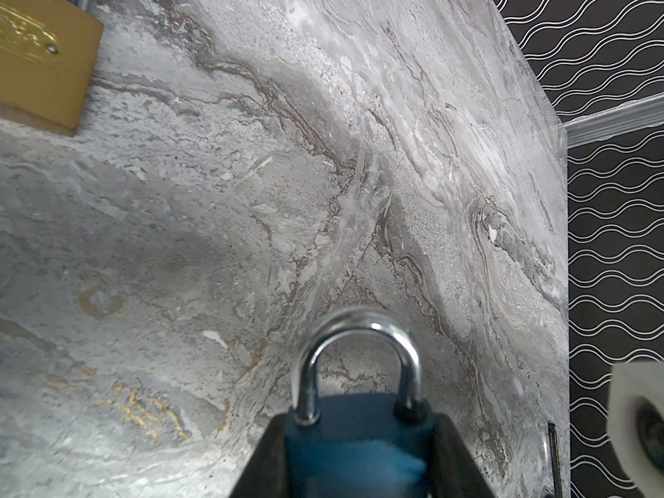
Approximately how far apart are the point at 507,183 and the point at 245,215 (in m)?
0.372

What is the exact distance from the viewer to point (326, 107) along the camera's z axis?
0.236 meters

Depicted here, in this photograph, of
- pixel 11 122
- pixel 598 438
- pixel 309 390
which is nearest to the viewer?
pixel 309 390

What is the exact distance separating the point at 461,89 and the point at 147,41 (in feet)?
1.028

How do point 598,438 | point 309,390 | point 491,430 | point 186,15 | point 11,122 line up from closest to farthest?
point 309,390
point 11,122
point 186,15
point 491,430
point 598,438

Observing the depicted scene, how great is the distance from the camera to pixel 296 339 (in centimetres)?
20.8

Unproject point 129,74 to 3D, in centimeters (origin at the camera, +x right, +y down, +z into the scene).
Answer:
(-9.0, -7.4, 16.2)

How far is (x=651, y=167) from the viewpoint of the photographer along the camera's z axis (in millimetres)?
557

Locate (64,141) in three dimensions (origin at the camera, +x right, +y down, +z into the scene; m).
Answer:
(-0.106, -0.040, 0.147)

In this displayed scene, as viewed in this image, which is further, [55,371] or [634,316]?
[634,316]

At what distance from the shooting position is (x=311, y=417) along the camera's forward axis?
0.084 metres

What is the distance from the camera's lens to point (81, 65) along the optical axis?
139 mm

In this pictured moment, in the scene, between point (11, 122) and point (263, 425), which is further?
point (263, 425)

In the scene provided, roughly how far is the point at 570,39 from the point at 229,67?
582mm

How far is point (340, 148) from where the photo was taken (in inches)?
9.53

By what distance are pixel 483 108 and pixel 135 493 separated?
44.4 cm

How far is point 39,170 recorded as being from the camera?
0.141 metres

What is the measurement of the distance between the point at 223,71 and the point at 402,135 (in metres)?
0.155

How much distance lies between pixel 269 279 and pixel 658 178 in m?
0.712

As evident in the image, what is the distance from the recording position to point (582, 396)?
54.1 cm

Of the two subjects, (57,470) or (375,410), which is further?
(57,470)

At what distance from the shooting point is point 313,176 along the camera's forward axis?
0.737 ft

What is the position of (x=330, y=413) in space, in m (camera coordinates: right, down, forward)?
(0.000, 0.038, 0.087)
